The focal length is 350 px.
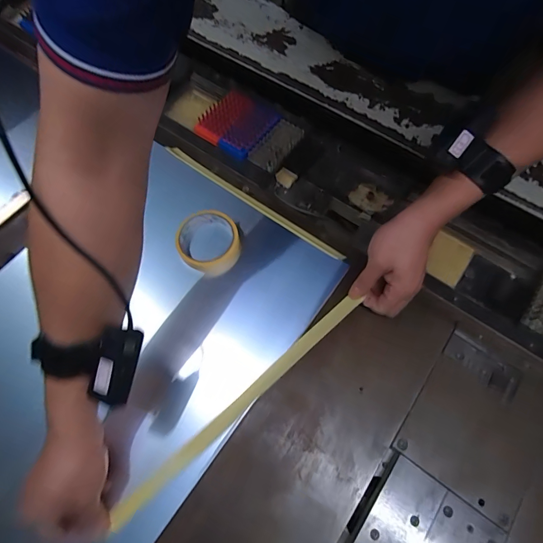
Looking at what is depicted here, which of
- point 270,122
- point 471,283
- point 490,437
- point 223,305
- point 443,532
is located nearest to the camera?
point 443,532

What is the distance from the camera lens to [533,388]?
46.5cm

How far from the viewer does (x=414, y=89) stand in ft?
1.93

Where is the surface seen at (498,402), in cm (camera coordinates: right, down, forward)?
(29.5, 17.1, 45.6)

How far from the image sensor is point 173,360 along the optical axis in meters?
0.61

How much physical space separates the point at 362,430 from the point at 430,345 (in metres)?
0.15

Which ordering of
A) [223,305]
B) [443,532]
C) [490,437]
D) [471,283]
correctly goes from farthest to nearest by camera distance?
[223,305], [471,283], [490,437], [443,532]

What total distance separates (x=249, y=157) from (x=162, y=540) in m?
0.54

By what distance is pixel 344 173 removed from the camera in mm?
590

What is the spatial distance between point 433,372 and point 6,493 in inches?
31.57

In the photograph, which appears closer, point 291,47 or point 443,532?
point 443,532

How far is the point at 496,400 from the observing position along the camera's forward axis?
45.6 cm

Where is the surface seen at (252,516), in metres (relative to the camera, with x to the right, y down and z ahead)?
(-0.022, 0.283, 0.404)

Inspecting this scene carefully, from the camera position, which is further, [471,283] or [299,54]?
[299,54]

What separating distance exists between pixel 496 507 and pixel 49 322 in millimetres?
520

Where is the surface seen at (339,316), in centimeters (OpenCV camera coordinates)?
(8.8, 5.9, 45.6)

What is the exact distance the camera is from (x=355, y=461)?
0.42 metres

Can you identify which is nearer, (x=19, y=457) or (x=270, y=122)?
(x=270, y=122)

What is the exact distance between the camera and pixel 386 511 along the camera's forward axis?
0.40 m

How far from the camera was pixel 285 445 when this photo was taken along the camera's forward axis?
0.43 metres

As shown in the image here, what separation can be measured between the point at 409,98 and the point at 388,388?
458mm

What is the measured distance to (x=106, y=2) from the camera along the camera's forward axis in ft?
0.68

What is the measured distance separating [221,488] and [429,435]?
26.1cm
